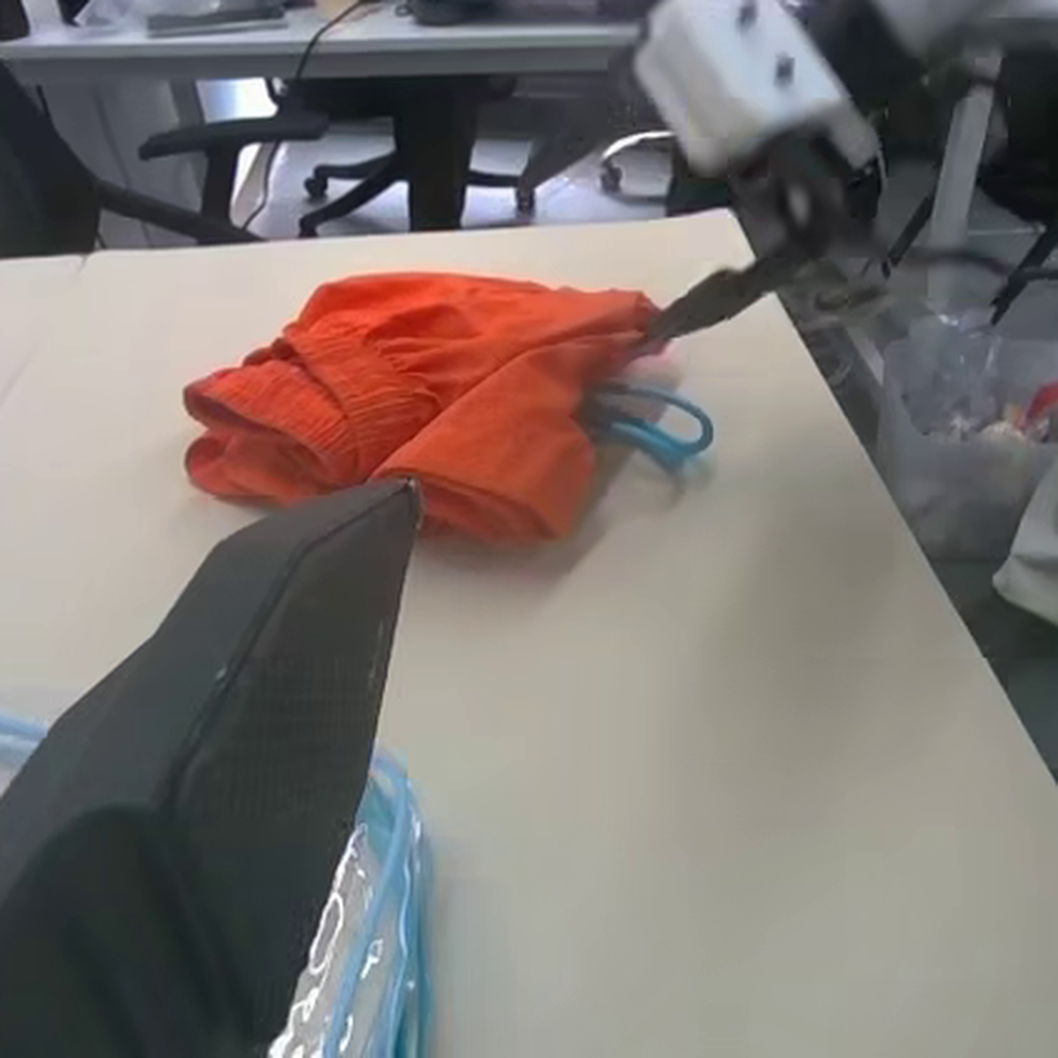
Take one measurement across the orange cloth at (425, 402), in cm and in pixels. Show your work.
Real size ≈ 15.6 cm
Endpoints: (199, 381), (573, 417)
Apparent size = √((573 - 199)² + (417 - 381)²) = 376 px
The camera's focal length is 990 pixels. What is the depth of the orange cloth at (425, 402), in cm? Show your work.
Distance = focal length × real size / apparent size = 990 × 15.6 / 376 = 41.1 cm
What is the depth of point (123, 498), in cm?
41.7
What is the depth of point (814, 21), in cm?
33.4
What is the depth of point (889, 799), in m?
0.30
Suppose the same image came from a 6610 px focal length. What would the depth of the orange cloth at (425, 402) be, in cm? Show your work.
Distance = focal length × real size / apparent size = 6610 × 15.6 / 376 = 274.2 cm
